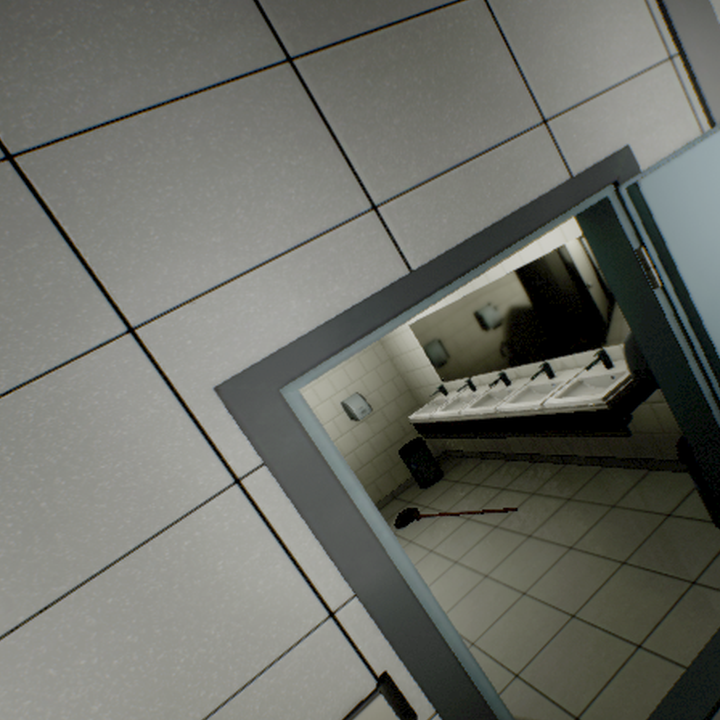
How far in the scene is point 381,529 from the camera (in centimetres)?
156

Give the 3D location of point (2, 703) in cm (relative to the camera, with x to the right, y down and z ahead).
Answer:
(-84, 82, 123)

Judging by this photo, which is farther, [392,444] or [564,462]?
[392,444]

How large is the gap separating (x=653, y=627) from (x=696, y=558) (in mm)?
550

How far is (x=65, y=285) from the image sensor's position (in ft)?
4.65

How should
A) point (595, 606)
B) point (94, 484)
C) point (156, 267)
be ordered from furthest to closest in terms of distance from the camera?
point (595, 606)
point (156, 267)
point (94, 484)

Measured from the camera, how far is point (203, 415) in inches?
57.6

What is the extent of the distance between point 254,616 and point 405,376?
18.4 feet

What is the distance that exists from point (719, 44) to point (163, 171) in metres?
2.47

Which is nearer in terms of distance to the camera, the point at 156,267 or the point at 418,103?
the point at 156,267

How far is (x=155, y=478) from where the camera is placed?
1403 millimetres

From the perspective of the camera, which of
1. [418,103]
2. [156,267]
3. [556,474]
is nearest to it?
[156,267]

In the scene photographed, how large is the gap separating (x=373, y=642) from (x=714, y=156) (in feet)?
7.50

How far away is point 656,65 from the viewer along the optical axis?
2.22m

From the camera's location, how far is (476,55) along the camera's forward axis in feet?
6.32

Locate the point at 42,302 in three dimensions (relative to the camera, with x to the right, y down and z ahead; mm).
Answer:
(-779, -129, 1396)

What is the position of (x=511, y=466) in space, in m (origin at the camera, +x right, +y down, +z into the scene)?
(1.70, 1.20, 5.47)

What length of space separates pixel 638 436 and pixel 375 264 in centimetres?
311

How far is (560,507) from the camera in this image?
4099 millimetres

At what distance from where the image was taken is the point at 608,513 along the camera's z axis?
361 centimetres

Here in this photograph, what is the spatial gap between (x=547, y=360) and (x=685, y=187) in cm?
237

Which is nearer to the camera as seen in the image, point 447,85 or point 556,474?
point 447,85

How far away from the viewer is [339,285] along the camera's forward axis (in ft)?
5.39
